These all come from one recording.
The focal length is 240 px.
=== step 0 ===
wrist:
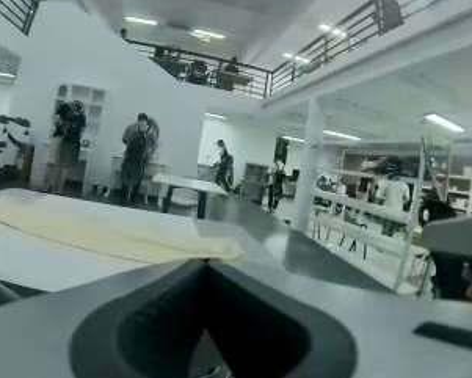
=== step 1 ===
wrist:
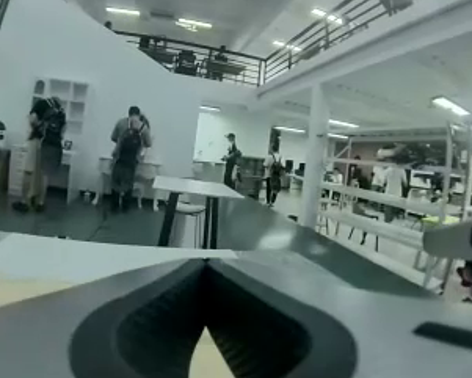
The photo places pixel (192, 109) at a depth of 3.91 metres.
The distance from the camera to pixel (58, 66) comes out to 2.89 metres.
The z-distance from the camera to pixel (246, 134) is 6.73 metres.
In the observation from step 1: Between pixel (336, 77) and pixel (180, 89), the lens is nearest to pixel (336, 77).
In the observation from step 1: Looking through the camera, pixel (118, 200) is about 3.44 metres away.
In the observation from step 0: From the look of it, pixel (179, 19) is 6.94 metres from the camera.
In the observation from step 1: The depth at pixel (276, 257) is 0.83 metres.
